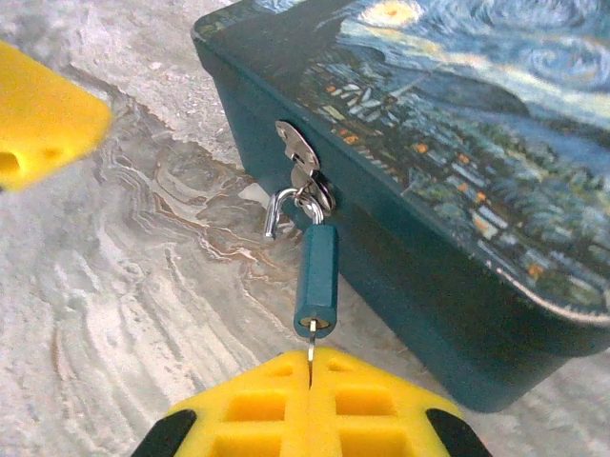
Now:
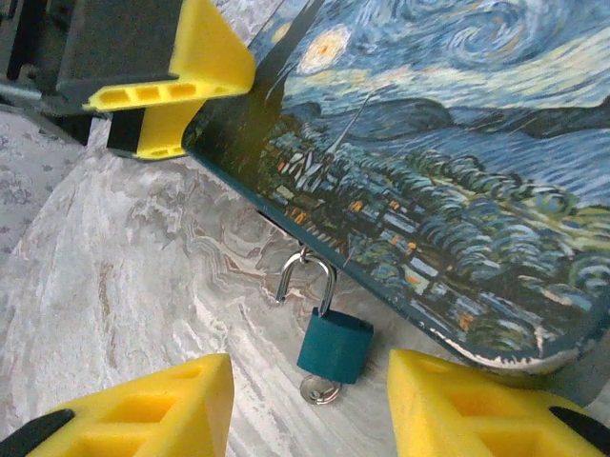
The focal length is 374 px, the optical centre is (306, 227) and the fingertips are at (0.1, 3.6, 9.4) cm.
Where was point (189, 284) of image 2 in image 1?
[94, 213]
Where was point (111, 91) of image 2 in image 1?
out of view
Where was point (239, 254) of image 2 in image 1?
[176, 198]
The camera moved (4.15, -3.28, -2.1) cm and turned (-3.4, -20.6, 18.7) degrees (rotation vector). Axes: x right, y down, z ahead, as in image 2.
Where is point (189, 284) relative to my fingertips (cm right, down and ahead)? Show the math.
Same point in image 1: (94, 213)
Lens distortion: small
With the camera's turn undone = (94, 213) rotated by (3.4, 20.6, -18.7) degrees = (248, 234)
Shift in x = 248 − 189 = 59 px
Pixels from centre = 248 − 306 = -58 px
Depth = (focal length × move right − pixels from centre × move ahead) / shift = (374 × 4.15 − (-58) × (-2.1)) / 59 = (1552.1 − 121.8) / 59 = 1430.3 / 59 = 24.2 cm
Right of the camera = (x − centre x) × depth / focal length = (189 − 306) × 24.2 / 374 = -7.6 cm
Down from the camera = (y − centre y) × depth / focal length = (284 − 227) × 24.2 / 374 = 3.7 cm
From the fingertips = (right, down, depth) − fingertips = (-7.6, 3.7, 24.2) − (0.1, 3.6, 9.4) = (-7.7, 0.1, 14.8) cm
Between the fingers? no
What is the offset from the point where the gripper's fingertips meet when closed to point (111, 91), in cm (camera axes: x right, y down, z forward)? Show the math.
Same point in image 1: out of view, so can't triangulate
Depth ≈ 10.3 cm
Right of the camera = (x − centre x) × depth / focal length = (111 − 306) × 10.3 / 374 = -5.4 cm
Down from the camera = (y − centre y) × depth / focal length = (91 − 227) × 10.3 / 374 = -3.7 cm
From the fingertips = (right, down, depth) − fingertips = (-5.4, -3.7, 10.3) − (0.1, 3.6, 9.4) = (-5.5, -7.3, 0.9) cm
Between the fingers? no
